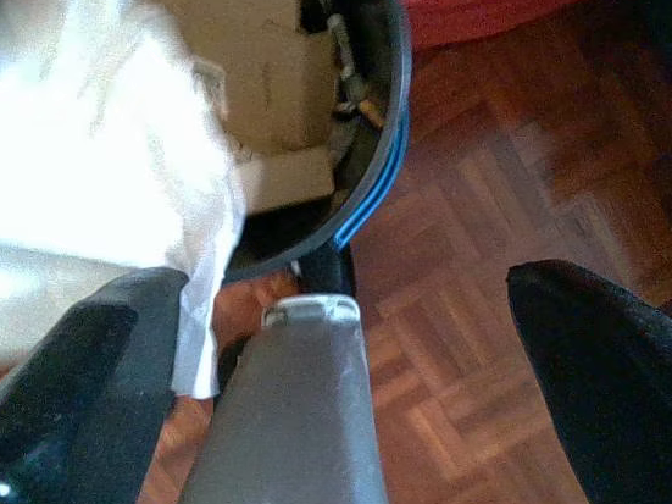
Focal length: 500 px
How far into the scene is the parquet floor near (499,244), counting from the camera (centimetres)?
Around 63 cm.
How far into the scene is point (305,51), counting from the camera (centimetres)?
Around 40 cm.
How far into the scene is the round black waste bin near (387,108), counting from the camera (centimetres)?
Around 33 cm.
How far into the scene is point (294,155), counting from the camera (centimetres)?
Around 38 cm.
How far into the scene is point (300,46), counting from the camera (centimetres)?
Around 40 cm.
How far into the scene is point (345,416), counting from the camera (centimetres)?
Around 18 cm.
